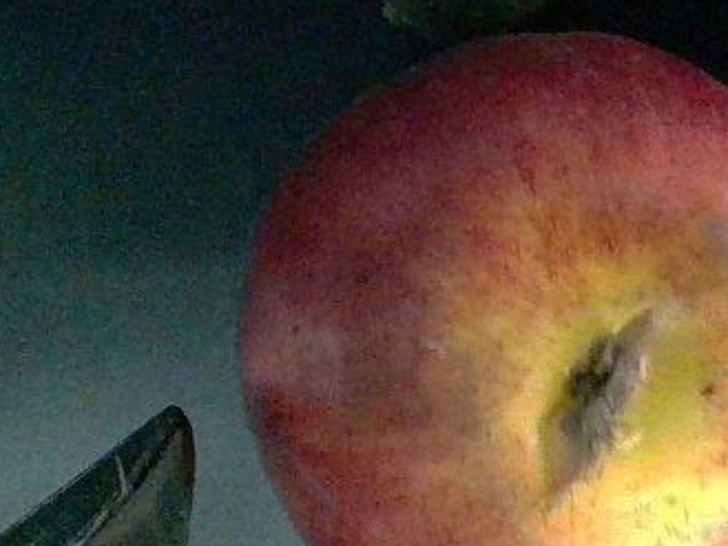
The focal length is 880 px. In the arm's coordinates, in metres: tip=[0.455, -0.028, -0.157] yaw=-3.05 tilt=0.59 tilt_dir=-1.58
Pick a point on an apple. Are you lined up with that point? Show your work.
Apple: at (549, 339)
Going straight down, the gripper lands at: (551, 446)
Error right in the picture ~ -0.004 m
Error up in the picture ~ 0.012 m
Picture right, in the arm's axes = (cos(yaw), sin(yaw)) = (cos(-3.05), sin(-3.05)) = (-0.996, -0.091)
Picture up, in the arm's axes = (-sin(yaw), cos(yaw)) = (0.091, -0.996)
Move = error right * picture right + error up * picture up = -0.004 * (-0.996, -0.091) + 0.012 * (0.091, -0.996) = (0.005, -0.012) m
Goal = tip + move = (0.455, -0.028) + (0.005, -0.012) = (0.460, -0.040) m
Distance to move = sqrt(0.005**2 + (-0.012)**2) = 0.013 m
Lined up (within 0.02 m)? 0.013 < 0.02, so yes
